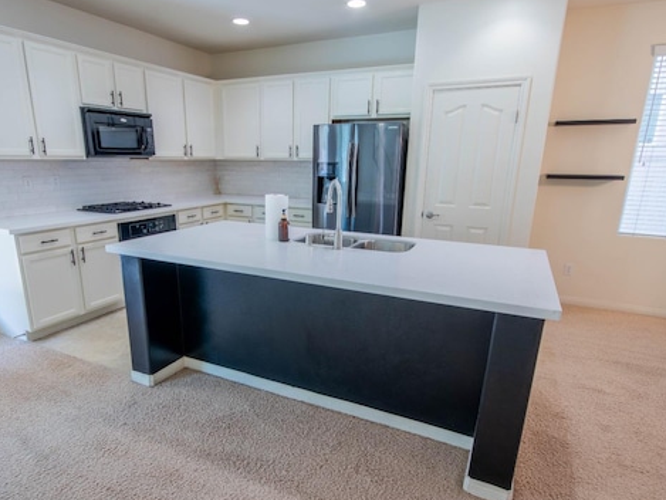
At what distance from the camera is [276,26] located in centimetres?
411

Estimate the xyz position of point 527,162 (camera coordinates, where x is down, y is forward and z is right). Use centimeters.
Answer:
(-72, 347, 160)

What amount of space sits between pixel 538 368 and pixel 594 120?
7.75 feet

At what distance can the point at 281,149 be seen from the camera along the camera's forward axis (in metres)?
4.74

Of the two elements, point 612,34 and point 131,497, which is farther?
point 612,34

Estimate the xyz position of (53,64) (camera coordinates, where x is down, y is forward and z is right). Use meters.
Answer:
(-1.46, 3.12, -2.22)

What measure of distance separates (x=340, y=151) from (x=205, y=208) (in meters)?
1.73

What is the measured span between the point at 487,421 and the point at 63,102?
376cm

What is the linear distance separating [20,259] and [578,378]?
12.9 ft

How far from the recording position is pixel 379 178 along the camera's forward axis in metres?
3.74

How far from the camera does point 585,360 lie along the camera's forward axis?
2999 millimetres

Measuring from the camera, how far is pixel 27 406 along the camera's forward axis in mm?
2163

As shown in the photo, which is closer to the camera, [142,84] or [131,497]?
[131,497]

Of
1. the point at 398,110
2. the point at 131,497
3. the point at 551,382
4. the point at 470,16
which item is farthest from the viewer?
the point at 398,110

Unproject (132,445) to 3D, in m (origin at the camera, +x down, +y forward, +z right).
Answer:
(0.98, 1.91, -1.01)

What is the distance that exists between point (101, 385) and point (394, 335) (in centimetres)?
185

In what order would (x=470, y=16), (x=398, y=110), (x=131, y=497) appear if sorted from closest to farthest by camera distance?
1. (x=131, y=497)
2. (x=470, y=16)
3. (x=398, y=110)

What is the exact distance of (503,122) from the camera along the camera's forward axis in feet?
11.4

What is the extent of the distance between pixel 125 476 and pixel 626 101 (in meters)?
4.68

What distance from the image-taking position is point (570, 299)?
13.8ft

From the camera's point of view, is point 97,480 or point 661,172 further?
point 661,172

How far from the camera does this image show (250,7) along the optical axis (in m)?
3.57

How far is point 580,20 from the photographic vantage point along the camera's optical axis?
3751mm
